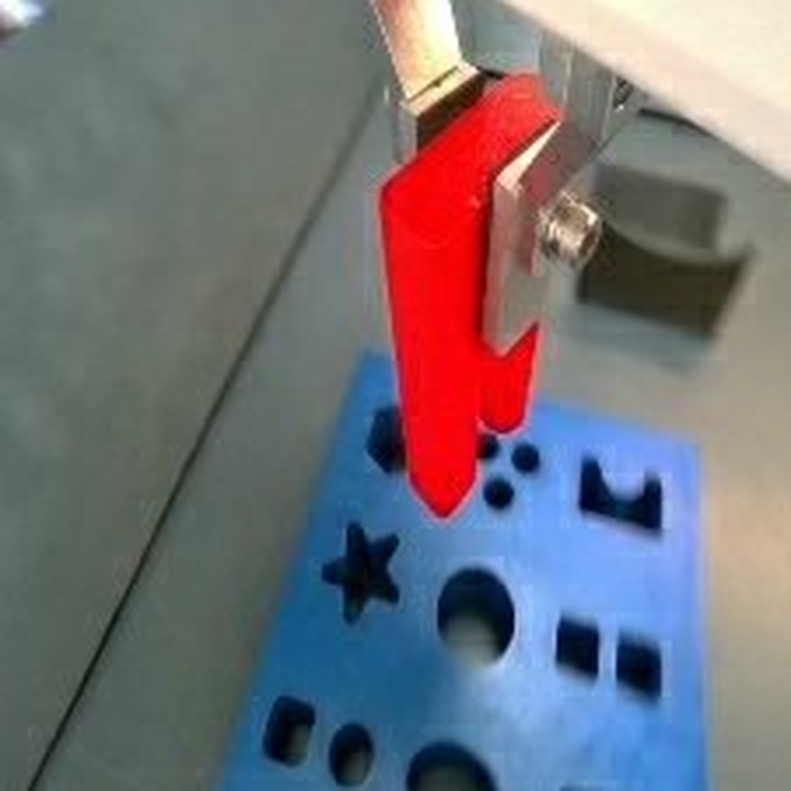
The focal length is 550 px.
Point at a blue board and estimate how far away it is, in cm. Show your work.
Position in the image: (537, 649)
Endpoints: (281, 595), (701, 595)
Size in the image = 701 − 281 = 420 px
Actual size ≈ 23.4 cm
Distance from the camera = focal length × actual size ÷ size in the image = 550 × 23.4 ÷ 420 = 30.6 cm
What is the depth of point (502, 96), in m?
0.14
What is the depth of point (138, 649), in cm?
33.6
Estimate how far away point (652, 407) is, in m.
0.42
